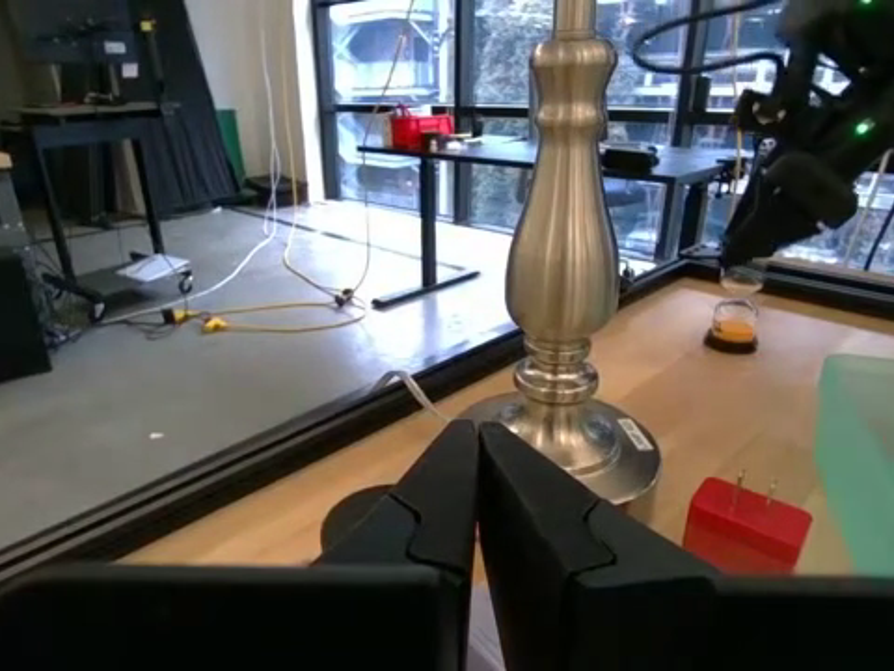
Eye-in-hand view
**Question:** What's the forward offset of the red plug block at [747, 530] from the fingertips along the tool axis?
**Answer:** Roughly 122 mm.

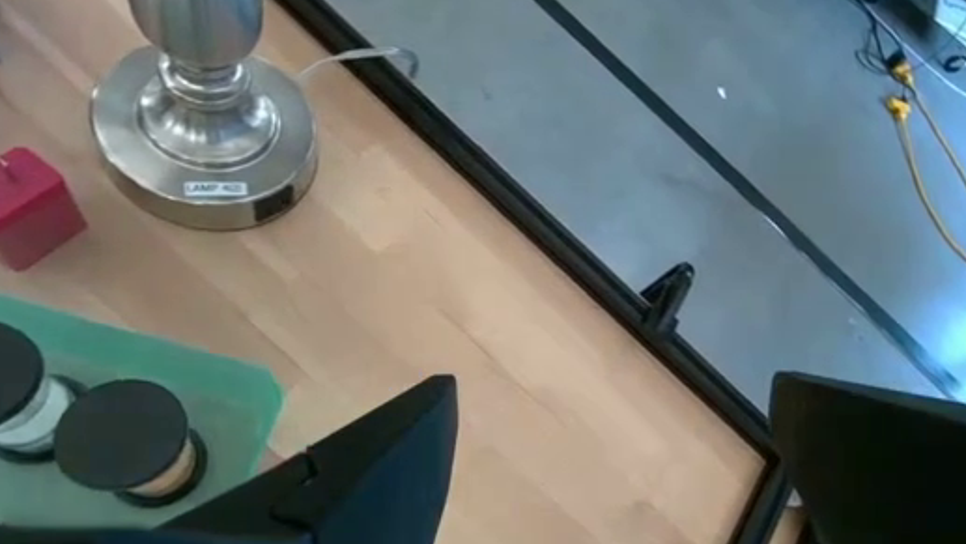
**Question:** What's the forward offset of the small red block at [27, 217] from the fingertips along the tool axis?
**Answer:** Roughly 216 mm.

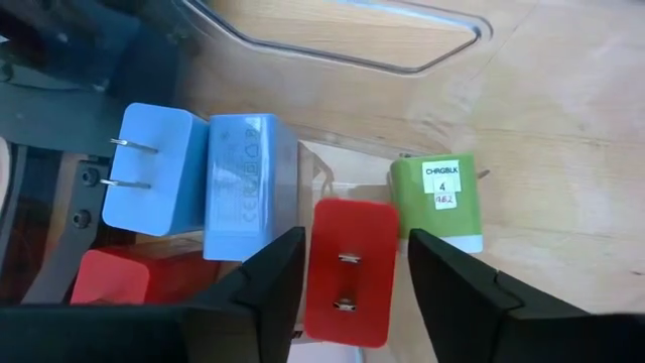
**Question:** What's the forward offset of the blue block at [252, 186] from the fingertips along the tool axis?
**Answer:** Roughly 16 mm.

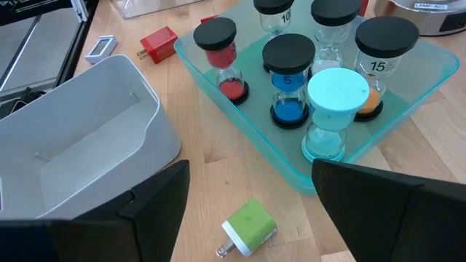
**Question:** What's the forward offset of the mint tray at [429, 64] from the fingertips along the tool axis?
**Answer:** Roughly 142 mm.

